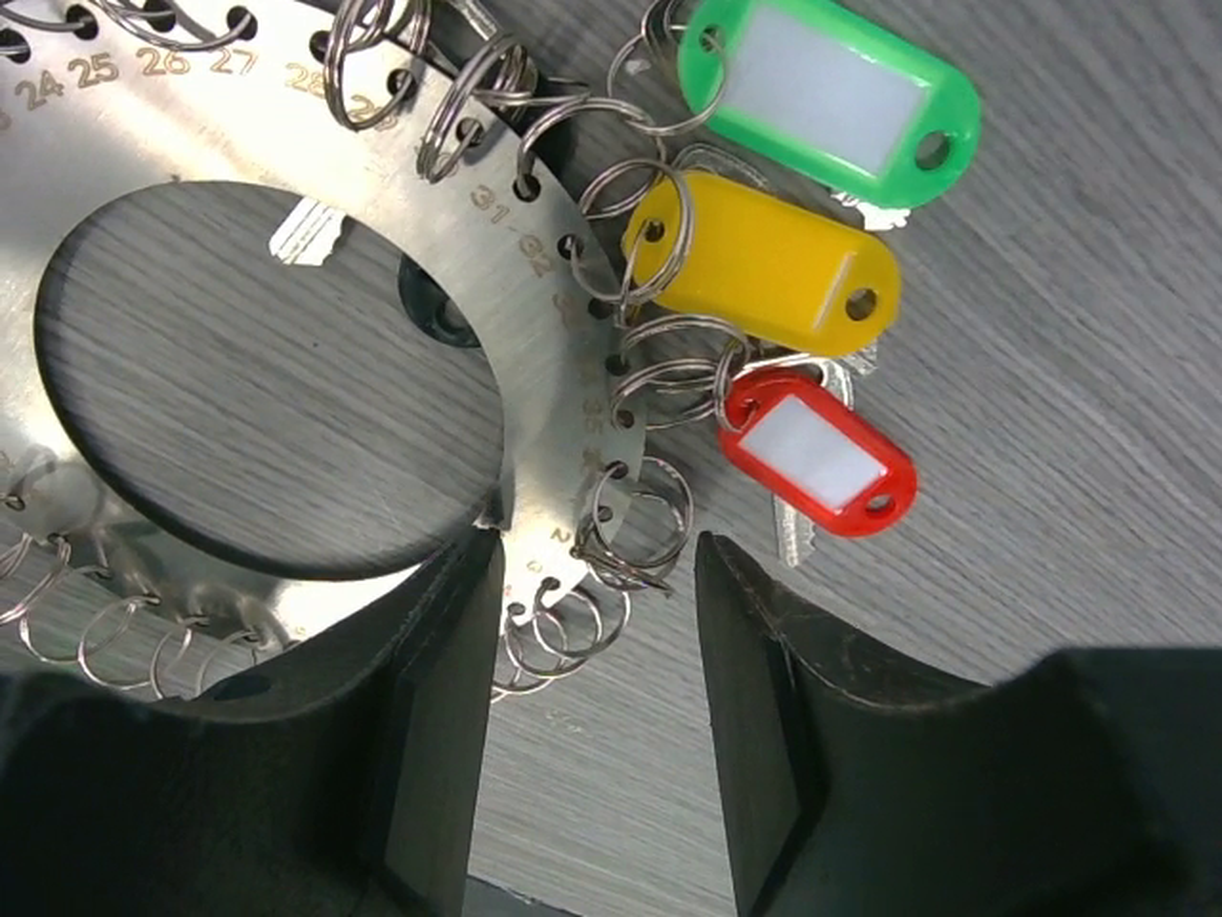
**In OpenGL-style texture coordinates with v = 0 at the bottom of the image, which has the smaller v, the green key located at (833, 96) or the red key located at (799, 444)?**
the red key

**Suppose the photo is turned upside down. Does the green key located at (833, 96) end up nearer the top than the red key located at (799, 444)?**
no

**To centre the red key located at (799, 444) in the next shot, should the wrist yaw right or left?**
right

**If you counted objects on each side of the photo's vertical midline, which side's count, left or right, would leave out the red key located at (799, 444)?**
left

